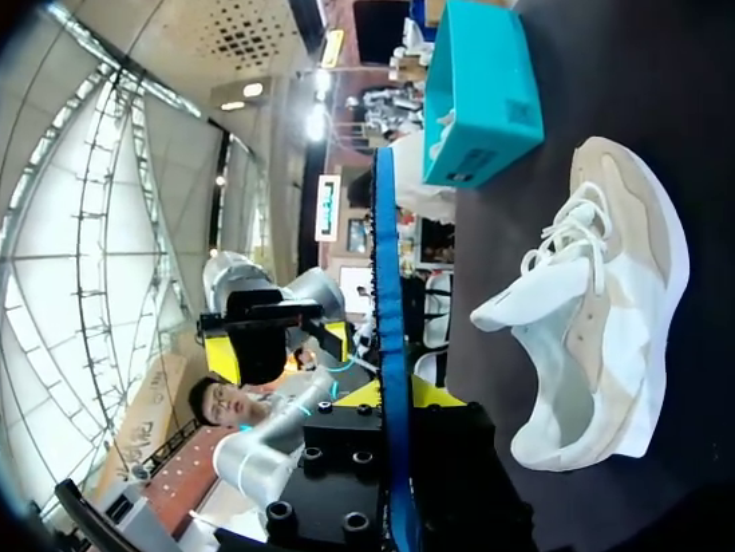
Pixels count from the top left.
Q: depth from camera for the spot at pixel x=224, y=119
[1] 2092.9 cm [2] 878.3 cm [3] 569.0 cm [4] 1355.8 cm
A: 3
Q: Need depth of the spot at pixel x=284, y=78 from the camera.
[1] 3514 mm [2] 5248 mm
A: 2
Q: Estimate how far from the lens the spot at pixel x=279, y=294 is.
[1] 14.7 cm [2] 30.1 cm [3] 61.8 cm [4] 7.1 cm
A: 2
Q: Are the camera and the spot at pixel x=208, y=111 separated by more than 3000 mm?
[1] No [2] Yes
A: 2
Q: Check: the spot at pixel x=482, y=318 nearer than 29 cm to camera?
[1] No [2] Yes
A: 2
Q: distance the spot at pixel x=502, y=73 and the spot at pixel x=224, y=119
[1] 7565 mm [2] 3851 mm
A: 1
